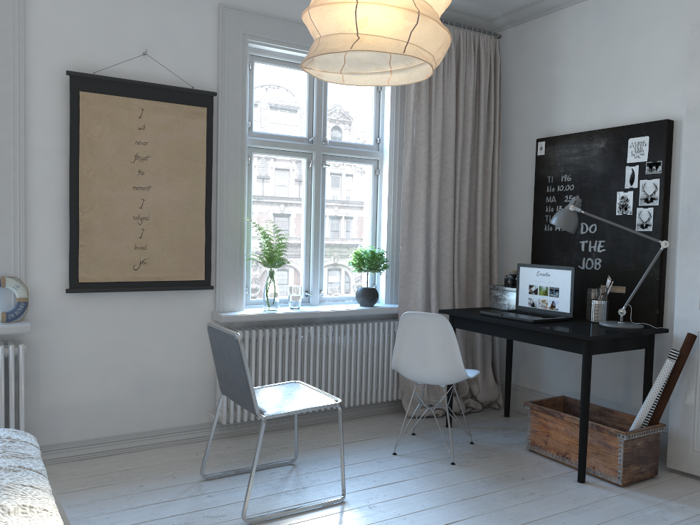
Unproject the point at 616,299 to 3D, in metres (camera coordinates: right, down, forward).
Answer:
(1.59, 0.22, 3.76)

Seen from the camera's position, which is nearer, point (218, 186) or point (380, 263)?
point (218, 186)

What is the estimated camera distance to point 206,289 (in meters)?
3.66

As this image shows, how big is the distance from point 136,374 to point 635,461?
268cm

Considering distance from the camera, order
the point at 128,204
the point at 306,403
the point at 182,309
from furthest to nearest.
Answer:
1. the point at 182,309
2. the point at 128,204
3. the point at 306,403

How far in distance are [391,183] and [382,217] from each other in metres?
0.24

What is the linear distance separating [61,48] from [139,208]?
89 cm

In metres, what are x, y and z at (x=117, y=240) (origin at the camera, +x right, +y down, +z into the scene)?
(-1.25, -0.12, 3.39)

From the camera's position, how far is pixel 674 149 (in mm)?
3520

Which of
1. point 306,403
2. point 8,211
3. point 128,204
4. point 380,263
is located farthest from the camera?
point 380,263

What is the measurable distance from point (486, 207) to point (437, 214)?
0.49 metres

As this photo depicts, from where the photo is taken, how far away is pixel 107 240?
11.0ft

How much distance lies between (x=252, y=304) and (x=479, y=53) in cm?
235

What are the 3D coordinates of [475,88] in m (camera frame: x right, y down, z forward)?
(0.88, -1.22, 4.43)

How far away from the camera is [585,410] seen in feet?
10.3

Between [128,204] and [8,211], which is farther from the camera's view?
[128,204]

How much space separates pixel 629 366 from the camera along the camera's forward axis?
375 cm

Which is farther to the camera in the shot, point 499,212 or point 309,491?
point 499,212

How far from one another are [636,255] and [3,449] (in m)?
3.28

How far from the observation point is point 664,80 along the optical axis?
11.7ft

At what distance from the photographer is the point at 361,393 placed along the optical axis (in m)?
4.15

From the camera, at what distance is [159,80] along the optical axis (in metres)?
3.51

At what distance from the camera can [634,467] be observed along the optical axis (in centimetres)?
316
